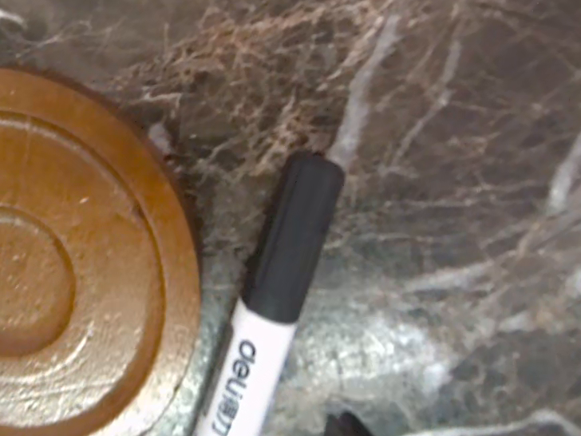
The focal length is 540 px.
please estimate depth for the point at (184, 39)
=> 131 millimetres
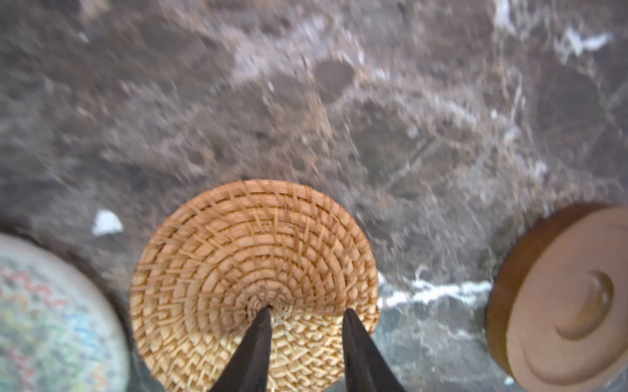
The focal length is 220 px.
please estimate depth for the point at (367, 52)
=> 87 millimetres
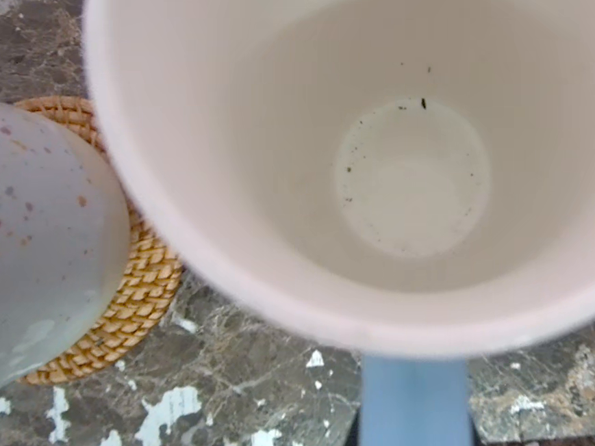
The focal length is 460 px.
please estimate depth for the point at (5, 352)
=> 152 millimetres
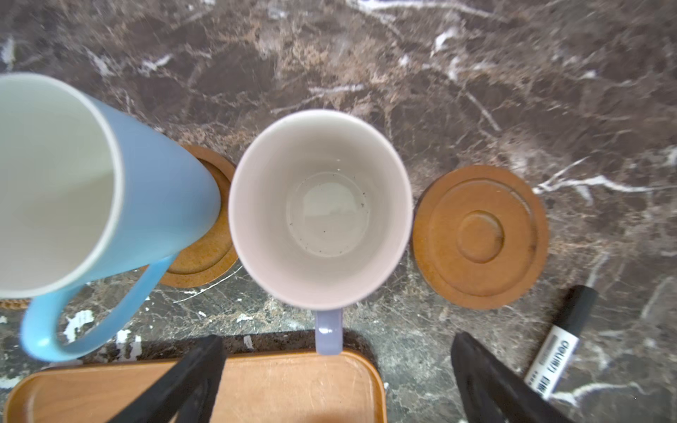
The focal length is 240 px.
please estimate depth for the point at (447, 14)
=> 207 millimetres
